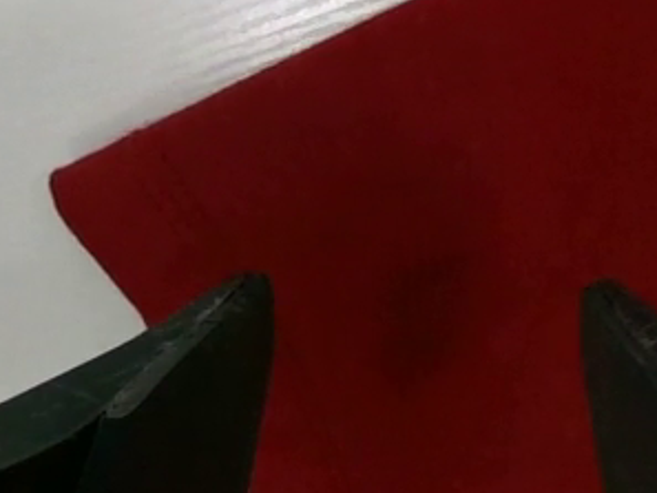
Q: The spot at (186, 460) is it farther from camera than the spot at (220, 21)?
A: no
Q: Could you estimate how far the spot at (470, 268) is from the camera?
A: 186 mm
Q: What is the direct line distance between the spot at (638, 184) and the spot at (220, 21)?
A: 94 mm
Q: So is the spot at (350, 471) further from the camera than 90 mm, would you say?
A: yes
